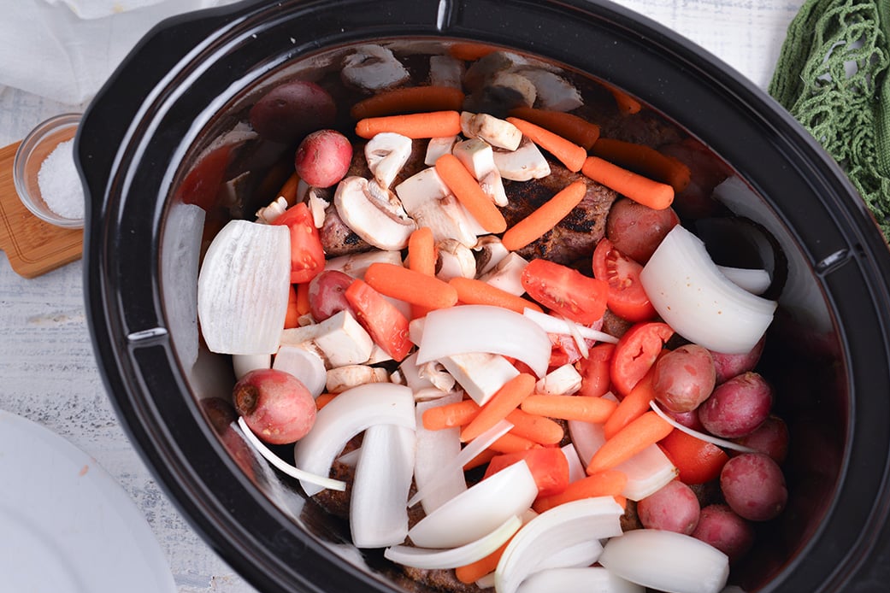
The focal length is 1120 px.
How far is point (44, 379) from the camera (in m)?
0.60
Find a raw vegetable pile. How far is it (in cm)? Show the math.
Pixel: (502, 345)
Edge pixels: (251, 120), (744, 550)
Span in the image = sqrt((744 - 251)**2 + (550 - 120)**2) = 654 px
Actual span ~ 30.8 cm
Depth = focal length * actual span / span in the image = 1120 * 30.8 / 654 = 52.7 cm
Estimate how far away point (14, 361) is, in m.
0.60
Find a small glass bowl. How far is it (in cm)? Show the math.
Pixel: (36, 160)
Edge pixels: (38, 216), (47, 119)
Span in the image = sqrt((47 - 38)**2 + (216 - 119)**2) = 97 px
Actual span ~ 5.2 cm
Depth = focal length * actual span / span in the image = 1120 * 5.2 / 97 = 60.0 cm
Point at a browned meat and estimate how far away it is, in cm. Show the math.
Pixel: (571, 226)
Edge pixels: (506, 193), (604, 233)
Span in the image = sqrt((604 - 506)**2 + (233 - 193)**2) = 106 px
Actual span ~ 5.3 cm
Depth = focal length * actual span / span in the image = 1120 * 5.3 / 106 = 56.0 cm
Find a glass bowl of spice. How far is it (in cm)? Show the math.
Pixel: (50, 173)
Edge pixels: (46, 120), (55, 225)
Span in the image = sqrt((55 - 46)**2 + (225 - 120)**2) = 105 px
Actual span ~ 5.6 cm
Depth = focal length * actual span / span in the image = 1120 * 5.6 / 105 = 59.7 cm
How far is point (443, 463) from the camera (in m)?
0.53
